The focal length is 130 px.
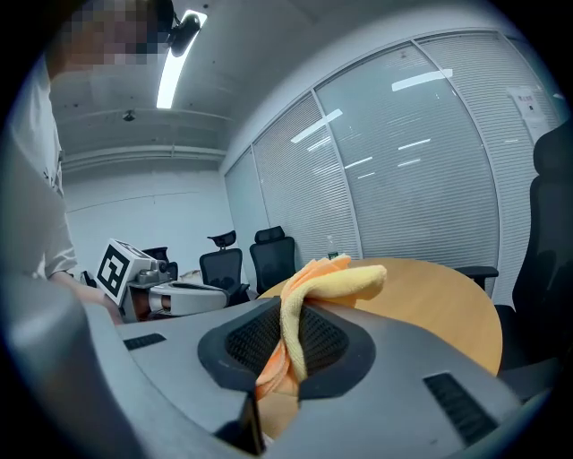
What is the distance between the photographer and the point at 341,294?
3.54 inches

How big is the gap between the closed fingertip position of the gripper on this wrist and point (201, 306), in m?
0.114

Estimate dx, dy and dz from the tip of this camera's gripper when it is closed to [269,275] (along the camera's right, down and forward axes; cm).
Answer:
(-21.7, 44.3, 131.1)

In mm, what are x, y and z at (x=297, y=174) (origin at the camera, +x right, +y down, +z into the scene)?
(82, -573, 1339)

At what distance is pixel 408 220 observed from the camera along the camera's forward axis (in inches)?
29.91

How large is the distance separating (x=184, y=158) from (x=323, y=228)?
2.656 m

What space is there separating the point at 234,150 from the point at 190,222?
151.4cm

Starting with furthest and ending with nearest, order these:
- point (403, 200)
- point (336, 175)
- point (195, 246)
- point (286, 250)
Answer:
point (195, 246)
point (286, 250)
point (336, 175)
point (403, 200)

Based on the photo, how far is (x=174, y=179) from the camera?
203.5cm

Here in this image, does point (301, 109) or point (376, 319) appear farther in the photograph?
point (301, 109)

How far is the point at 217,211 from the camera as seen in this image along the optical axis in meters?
2.422

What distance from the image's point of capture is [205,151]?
2.044 m

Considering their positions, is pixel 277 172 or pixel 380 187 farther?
pixel 277 172

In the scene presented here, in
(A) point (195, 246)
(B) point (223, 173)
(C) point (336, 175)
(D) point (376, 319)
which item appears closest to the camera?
(D) point (376, 319)

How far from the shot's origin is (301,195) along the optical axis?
4.448 feet

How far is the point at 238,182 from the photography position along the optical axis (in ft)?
7.087

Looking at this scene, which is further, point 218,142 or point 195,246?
point 218,142

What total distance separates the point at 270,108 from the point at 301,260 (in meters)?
1.947

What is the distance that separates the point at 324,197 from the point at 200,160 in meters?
2.768

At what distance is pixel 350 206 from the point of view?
3.382 ft

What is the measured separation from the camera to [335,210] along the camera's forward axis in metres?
1.139

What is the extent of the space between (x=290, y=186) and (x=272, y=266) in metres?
0.888

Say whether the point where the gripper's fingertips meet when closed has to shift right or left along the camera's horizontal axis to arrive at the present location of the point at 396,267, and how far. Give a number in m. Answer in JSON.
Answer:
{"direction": "right", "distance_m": 0.592}

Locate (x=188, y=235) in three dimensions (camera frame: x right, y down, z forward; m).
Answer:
(-1.789, 0.096, 2.072)

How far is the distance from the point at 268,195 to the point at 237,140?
50.73 inches

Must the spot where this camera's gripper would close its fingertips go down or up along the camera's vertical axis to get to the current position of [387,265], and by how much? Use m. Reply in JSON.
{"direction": "down", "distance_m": 0.156}

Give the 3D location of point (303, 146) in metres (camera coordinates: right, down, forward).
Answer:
(0.134, -0.836, 1.233)
